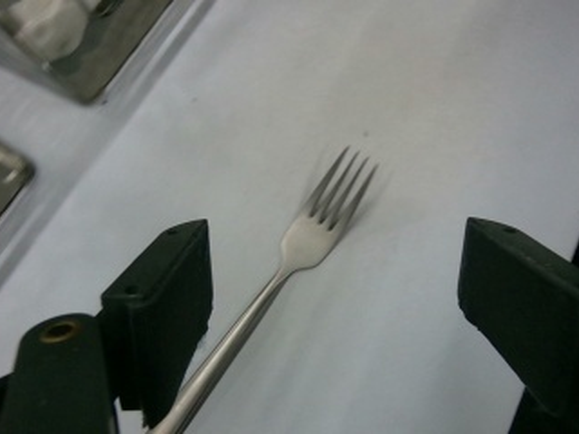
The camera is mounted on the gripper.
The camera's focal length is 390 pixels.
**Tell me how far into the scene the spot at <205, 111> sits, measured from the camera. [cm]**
Around 22.1cm.

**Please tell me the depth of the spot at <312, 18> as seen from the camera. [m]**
0.235m from the camera.

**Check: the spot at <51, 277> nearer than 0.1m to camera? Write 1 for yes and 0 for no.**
0

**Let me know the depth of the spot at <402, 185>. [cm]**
20.0cm, roughly.

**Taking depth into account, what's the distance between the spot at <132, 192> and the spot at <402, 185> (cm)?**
The distance is about 14.1cm.

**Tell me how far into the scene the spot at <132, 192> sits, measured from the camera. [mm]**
It's about 209mm away.

